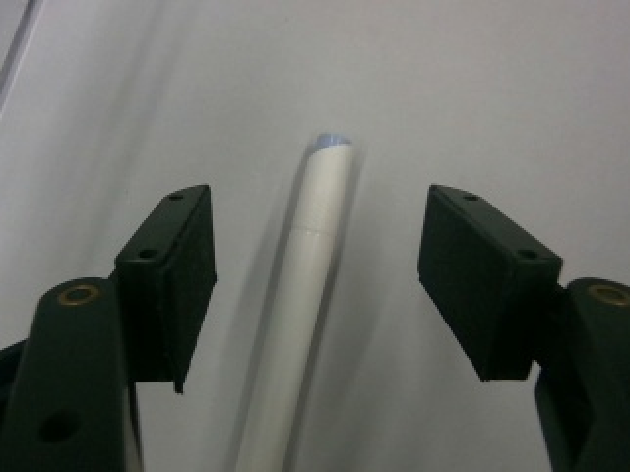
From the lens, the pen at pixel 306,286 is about 0.116 meters away.
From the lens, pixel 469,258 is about 0.084 meters away.
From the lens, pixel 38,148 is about 0.126 meters away.
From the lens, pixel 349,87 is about 0.134 meters away.
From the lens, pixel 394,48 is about 0.136 meters away.
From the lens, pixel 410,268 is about 0.129 meters away.
